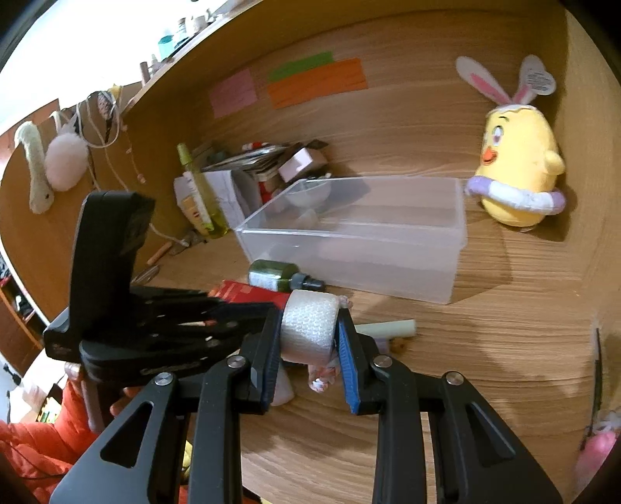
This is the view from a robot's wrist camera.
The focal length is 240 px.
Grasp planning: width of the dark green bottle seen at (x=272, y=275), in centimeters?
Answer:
3.2cm
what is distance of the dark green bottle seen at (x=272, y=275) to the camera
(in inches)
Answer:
10.4in
